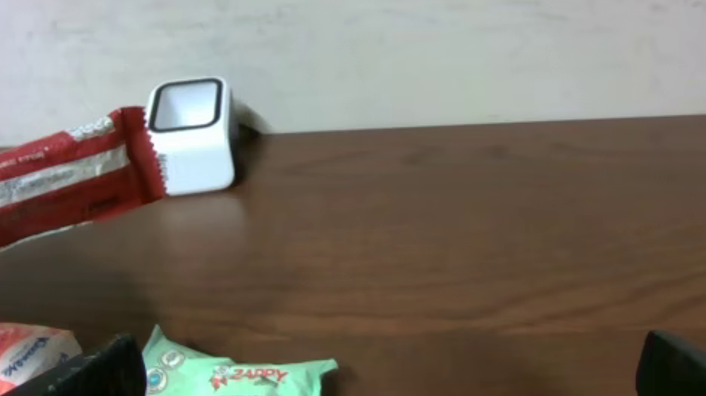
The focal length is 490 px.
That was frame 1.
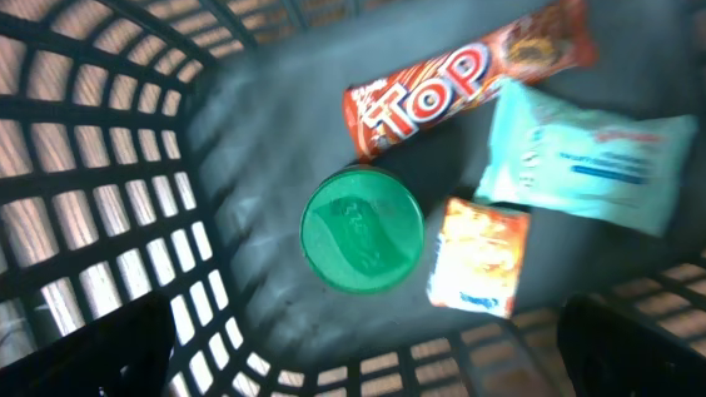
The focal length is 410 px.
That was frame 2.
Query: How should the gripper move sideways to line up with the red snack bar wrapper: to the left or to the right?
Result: right
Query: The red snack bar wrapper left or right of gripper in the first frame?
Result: left
